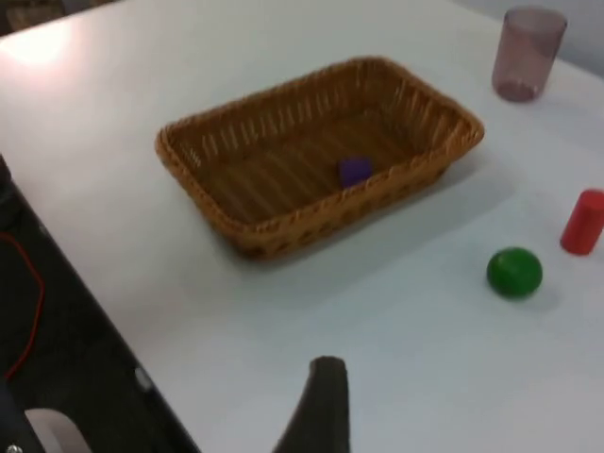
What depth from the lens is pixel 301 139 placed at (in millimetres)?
660

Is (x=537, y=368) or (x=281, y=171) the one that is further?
(x=281, y=171)

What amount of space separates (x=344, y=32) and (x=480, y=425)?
62.3cm

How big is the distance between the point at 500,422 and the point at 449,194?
0.826 ft

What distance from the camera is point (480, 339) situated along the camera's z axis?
18.64 inches

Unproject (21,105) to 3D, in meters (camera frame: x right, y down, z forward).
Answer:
(-0.349, -0.172, 0.726)

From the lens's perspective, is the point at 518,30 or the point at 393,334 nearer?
the point at 393,334

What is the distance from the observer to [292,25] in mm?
873

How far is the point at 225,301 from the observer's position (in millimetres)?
504

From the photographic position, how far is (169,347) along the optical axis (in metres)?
0.47

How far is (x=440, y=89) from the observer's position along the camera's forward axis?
74.3cm

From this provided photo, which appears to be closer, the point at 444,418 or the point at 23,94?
the point at 444,418

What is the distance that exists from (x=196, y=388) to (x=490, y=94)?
52.2 cm

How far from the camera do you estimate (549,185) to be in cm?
60.7

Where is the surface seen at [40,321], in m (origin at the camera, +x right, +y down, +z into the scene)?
(-0.636, 0.192, 1.416)

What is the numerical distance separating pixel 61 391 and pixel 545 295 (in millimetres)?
1113

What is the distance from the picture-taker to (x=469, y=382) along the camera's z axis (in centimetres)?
44.6

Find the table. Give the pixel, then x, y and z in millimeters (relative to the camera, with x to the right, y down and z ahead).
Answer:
[38,42], at (-379, -289, 839)
